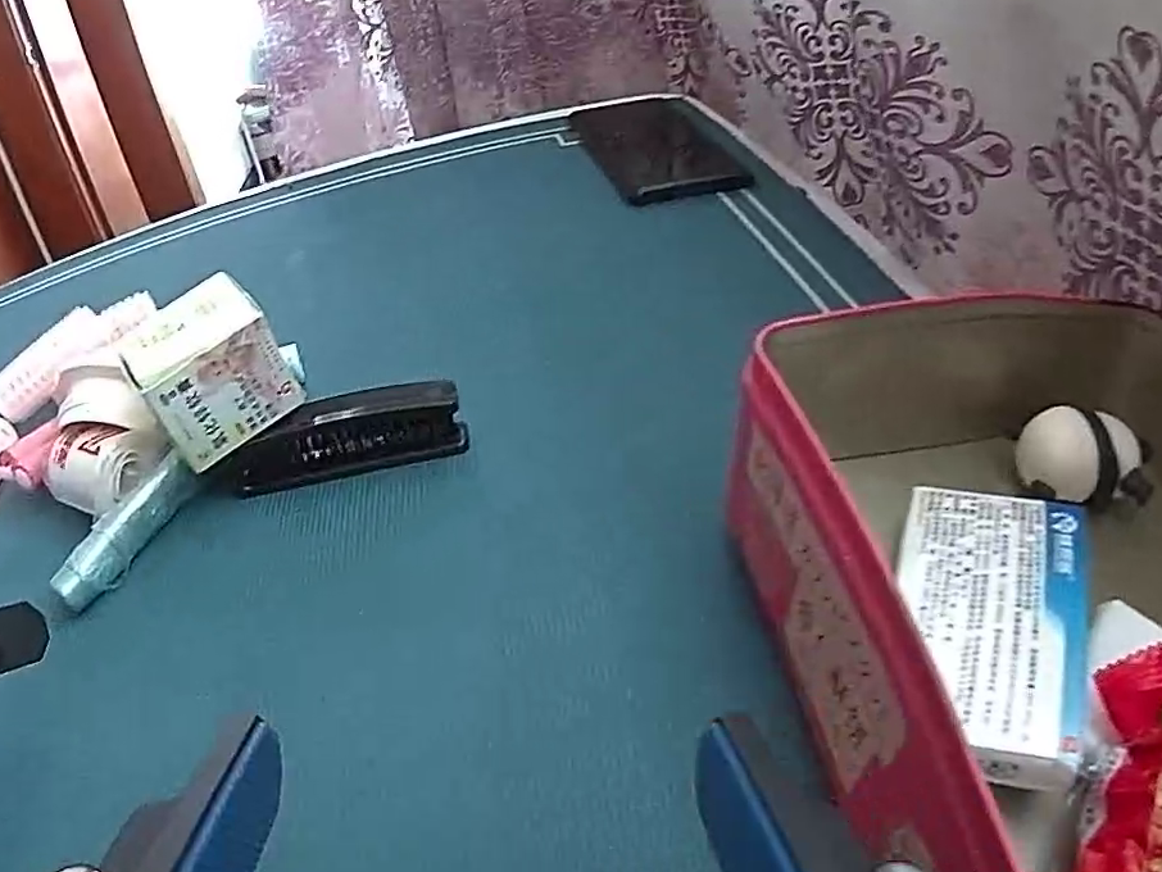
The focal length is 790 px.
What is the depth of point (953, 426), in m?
0.231
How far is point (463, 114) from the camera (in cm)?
57.0
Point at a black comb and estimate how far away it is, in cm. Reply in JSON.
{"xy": [376, 428], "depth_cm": 28.6}
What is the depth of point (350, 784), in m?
0.205
